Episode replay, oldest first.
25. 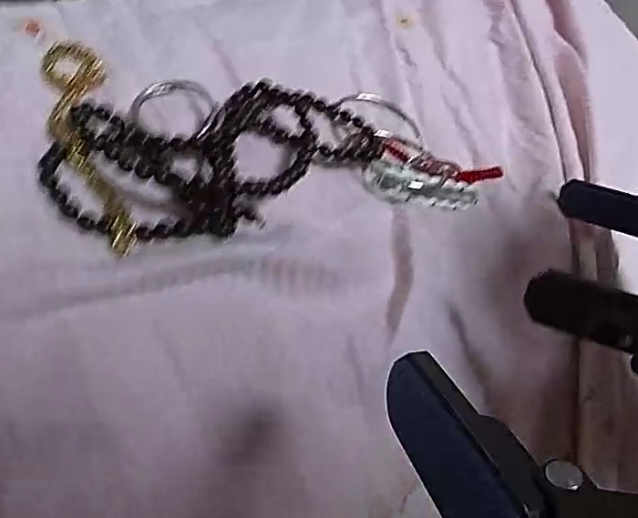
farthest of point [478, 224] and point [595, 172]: Point [595, 172].
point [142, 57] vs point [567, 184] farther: Point [567, 184].
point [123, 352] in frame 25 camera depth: 13.4 cm.
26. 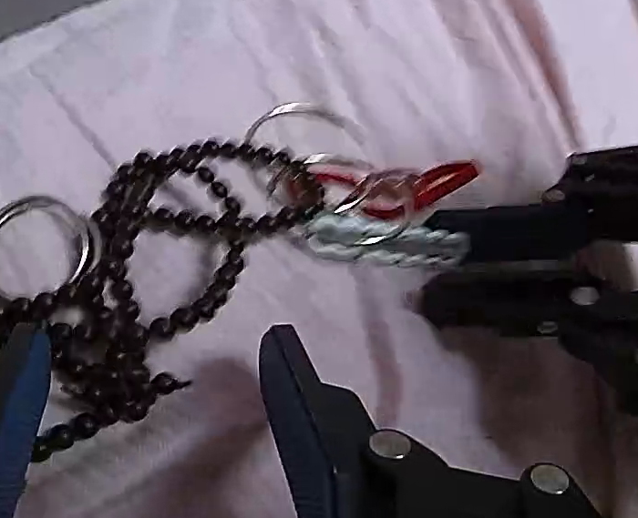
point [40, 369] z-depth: 10.0 cm.
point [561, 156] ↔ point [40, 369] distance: 22.6 cm.
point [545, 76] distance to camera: 26.9 cm.
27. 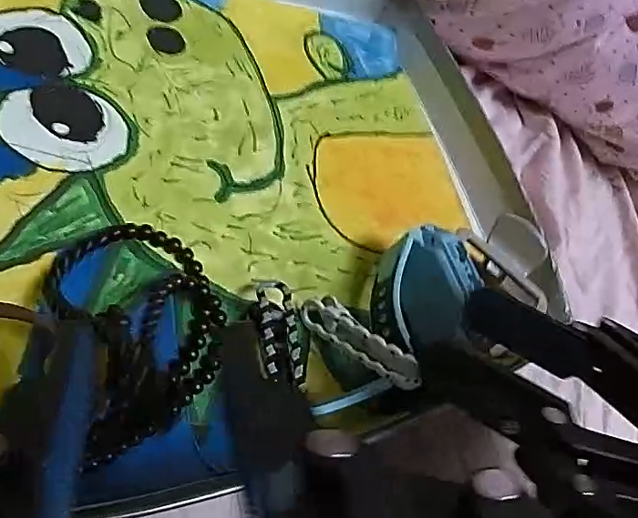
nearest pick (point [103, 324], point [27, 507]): Point [27, 507].
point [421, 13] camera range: 35.1 cm.
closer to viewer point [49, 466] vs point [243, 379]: Point [49, 466].
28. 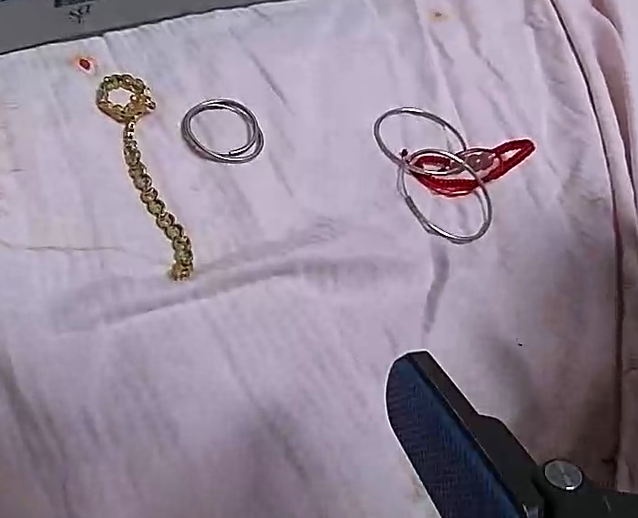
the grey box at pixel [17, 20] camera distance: 18.1 cm.
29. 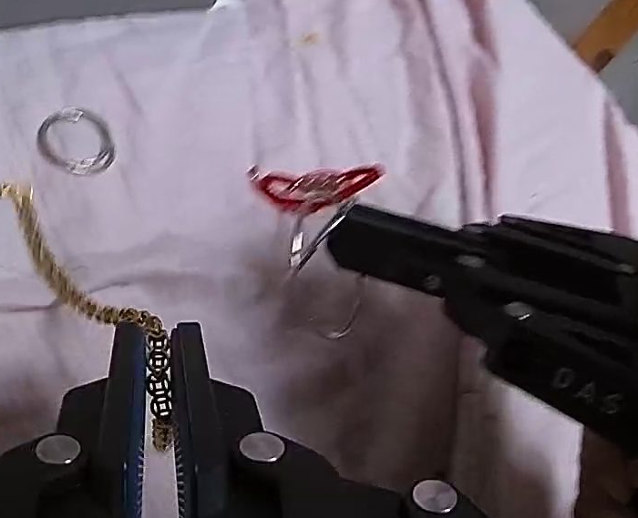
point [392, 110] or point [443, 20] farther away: Point [443, 20].
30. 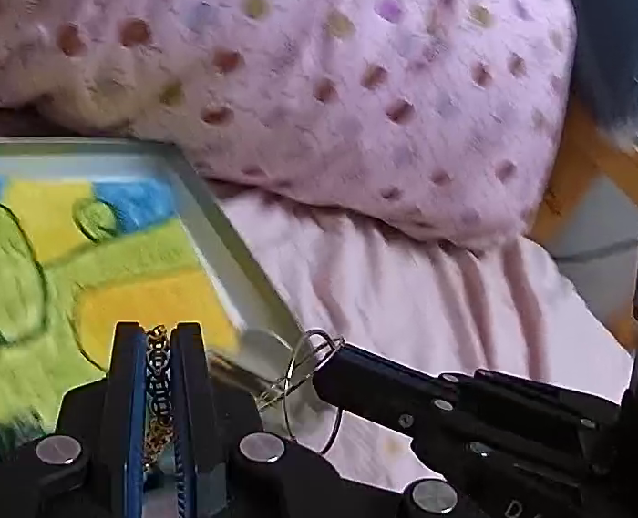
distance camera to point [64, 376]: 28.1 cm.
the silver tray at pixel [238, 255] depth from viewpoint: 39.6 cm.
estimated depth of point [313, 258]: 49.2 cm.
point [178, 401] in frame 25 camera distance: 13.5 cm.
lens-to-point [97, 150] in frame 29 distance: 20.6 cm.
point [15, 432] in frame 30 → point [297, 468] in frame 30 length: 22.6 cm.
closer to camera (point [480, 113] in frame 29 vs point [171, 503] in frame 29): Point [171, 503] in frame 29.
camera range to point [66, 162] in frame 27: 19.2 cm.
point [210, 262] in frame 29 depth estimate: 20.9 cm.
